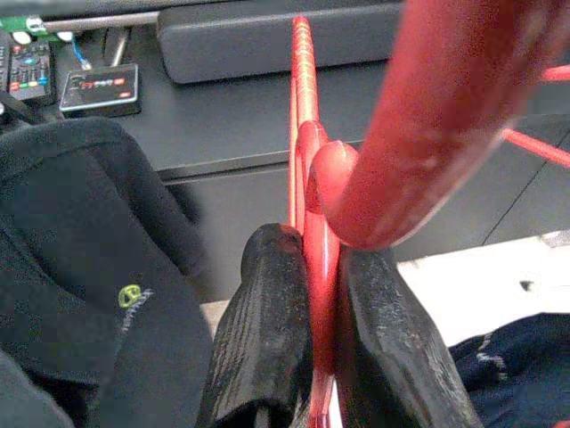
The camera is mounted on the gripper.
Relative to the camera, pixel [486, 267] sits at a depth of 37.8 in.
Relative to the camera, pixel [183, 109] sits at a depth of 18.0 in.
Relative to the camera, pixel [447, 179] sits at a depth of 2.4 in.
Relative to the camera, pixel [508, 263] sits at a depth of 38.1 in.
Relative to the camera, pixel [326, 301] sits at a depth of 2.9 in.
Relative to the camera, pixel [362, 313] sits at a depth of 2.4 in.
